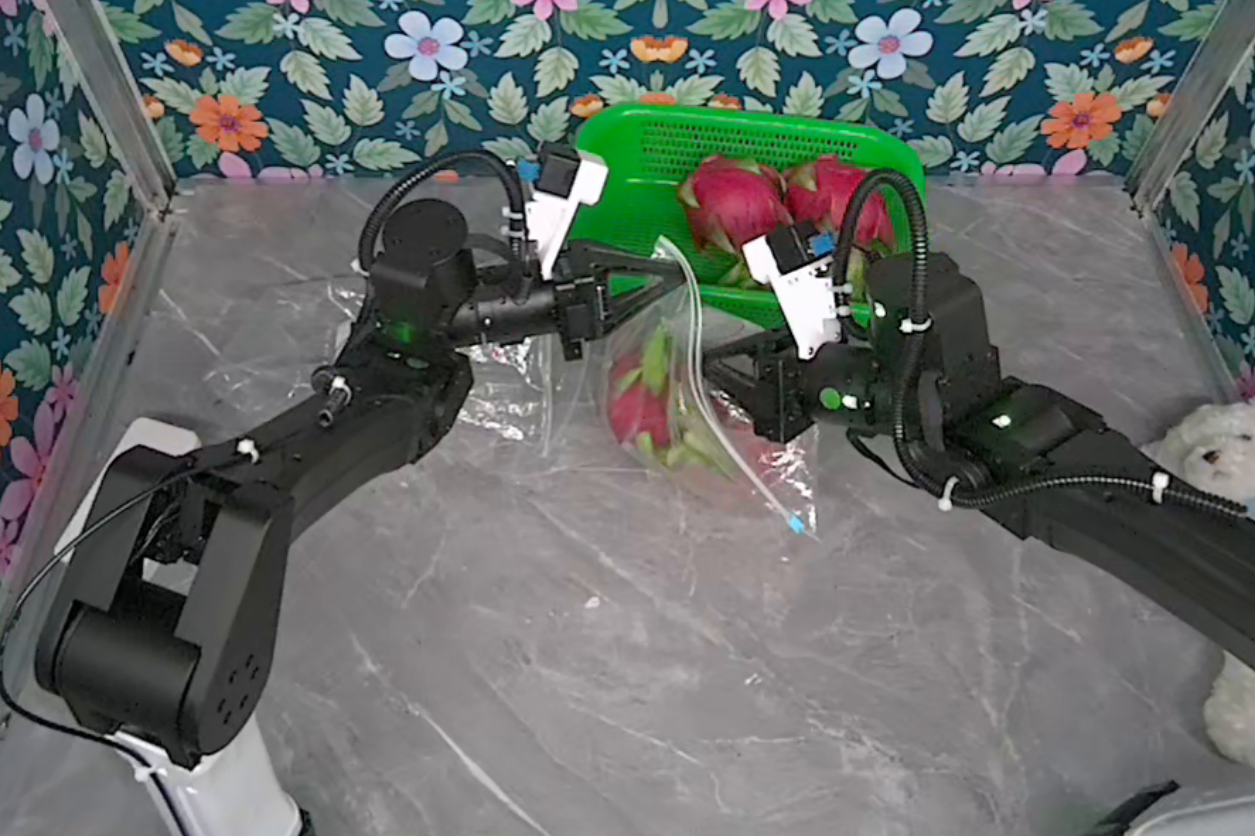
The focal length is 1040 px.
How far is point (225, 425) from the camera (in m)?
1.01
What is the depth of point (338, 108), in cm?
117.2
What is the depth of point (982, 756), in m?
0.83
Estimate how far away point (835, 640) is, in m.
0.89
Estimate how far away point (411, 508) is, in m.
0.96
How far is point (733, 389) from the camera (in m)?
0.76
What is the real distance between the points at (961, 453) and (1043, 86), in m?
0.69
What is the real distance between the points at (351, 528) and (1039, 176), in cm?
89.7
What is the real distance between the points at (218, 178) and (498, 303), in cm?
65.7
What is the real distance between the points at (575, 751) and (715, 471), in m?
0.26
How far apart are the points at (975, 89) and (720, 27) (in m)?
0.31
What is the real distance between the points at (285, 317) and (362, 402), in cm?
50.3
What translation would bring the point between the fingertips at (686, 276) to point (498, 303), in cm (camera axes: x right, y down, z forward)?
-13.6, 1.9, -3.6
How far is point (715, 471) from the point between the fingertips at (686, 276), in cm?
14.7
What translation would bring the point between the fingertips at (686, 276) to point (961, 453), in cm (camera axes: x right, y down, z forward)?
14.8, 10.4, -16.1
